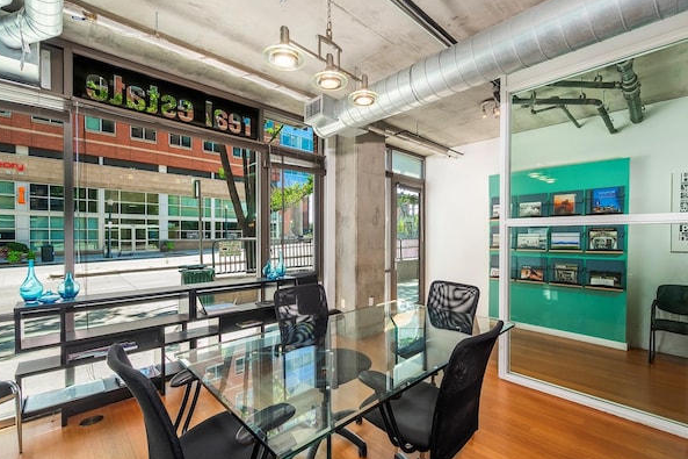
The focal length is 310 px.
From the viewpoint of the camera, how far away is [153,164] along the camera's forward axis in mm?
3425

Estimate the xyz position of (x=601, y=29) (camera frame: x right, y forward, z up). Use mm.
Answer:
(1585, 1904, 1224)

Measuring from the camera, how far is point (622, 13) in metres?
1.80

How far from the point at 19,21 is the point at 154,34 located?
76 centimetres

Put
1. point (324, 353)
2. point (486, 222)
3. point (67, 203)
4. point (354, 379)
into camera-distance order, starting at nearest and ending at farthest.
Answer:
1. point (354, 379)
2. point (324, 353)
3. point (67, 203)
4. point (486, 222)

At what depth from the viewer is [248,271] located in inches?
161

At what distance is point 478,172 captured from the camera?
18.3 feet

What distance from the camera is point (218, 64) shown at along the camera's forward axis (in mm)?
2829

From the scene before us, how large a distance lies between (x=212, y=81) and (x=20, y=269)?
246 cm

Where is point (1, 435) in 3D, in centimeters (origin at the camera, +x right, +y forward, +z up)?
(-254, 239, -153)

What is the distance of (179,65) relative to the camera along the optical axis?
3210 millimetres

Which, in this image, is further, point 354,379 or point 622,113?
point 622,113

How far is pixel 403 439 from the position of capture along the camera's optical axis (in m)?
1.55

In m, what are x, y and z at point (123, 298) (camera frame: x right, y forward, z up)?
(-1.96, 2.86, -0.62)

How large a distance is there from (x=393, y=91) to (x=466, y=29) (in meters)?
0.77

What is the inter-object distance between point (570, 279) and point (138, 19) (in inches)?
200

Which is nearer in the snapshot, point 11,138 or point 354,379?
point 354,379

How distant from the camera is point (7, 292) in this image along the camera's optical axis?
2.66 metres

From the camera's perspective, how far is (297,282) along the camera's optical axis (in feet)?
12.7

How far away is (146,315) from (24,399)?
40.1 inches

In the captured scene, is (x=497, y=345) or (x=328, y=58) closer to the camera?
(x=328, y=58)

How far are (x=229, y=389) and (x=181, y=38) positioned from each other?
2.93 metres

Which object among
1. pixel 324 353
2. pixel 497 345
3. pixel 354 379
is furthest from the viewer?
pixel 497 345
